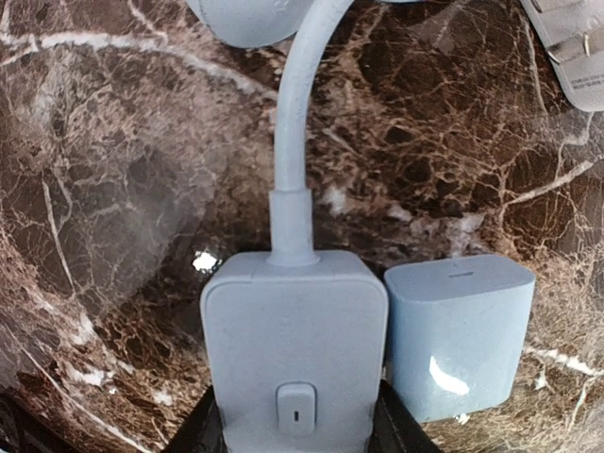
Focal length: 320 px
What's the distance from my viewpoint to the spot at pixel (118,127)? Around 92 mm.
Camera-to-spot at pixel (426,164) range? Around 89 mm.
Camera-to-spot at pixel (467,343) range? Around 71 mm.
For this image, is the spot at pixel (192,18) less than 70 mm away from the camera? No.
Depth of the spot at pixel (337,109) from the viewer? Around 87 mm.
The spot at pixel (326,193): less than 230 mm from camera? Yes.
